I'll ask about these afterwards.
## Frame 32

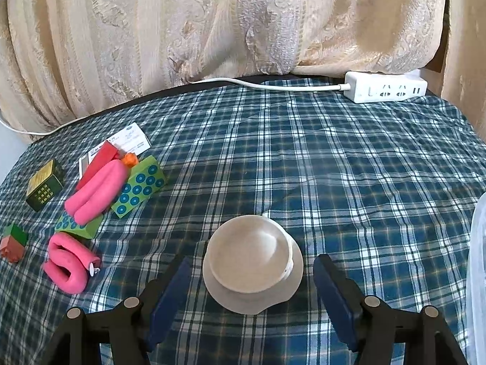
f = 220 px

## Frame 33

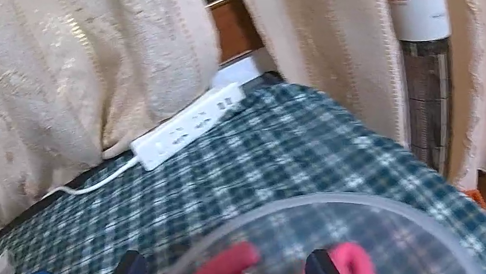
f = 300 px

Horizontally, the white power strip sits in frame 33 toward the left.
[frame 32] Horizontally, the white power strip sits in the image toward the right.
